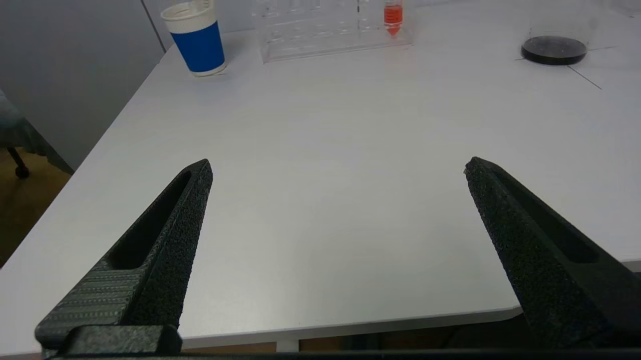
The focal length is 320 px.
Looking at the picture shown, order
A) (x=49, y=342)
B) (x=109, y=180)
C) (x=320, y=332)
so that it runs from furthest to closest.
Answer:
(x=109, y=180) → (x=320, y=332) → (x=49, y=342)

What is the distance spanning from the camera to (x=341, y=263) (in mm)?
246

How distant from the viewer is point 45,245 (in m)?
0.298

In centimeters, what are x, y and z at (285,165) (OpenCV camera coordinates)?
(-3.3, -1.3, 33.3)

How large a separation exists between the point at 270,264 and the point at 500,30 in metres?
0.505

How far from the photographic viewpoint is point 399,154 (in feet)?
1.058

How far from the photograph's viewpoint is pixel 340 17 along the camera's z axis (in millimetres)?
529

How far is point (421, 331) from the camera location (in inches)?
8.54

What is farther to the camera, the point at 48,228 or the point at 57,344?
the point at 48,228

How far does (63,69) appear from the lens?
72.3cm

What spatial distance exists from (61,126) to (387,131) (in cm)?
92.6

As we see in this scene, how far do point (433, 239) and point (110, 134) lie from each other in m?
0.411

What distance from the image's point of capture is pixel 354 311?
0.218 metres

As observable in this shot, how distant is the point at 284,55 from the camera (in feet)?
1.709

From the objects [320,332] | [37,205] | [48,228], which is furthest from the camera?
[37,205]

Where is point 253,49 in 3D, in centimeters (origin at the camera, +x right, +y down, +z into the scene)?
(-11.3, -22.5, 56.5)

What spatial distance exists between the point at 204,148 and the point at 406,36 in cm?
35.9

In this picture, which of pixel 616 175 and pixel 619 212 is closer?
pixel 619 212

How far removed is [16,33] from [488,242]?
92.7 cm

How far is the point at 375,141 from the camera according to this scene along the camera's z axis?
0.341m

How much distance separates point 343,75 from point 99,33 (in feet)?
1.801

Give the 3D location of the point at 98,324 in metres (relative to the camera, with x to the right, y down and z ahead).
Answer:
(-0.042, 0.028, 0.061)

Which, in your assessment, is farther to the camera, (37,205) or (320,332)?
(37,205)
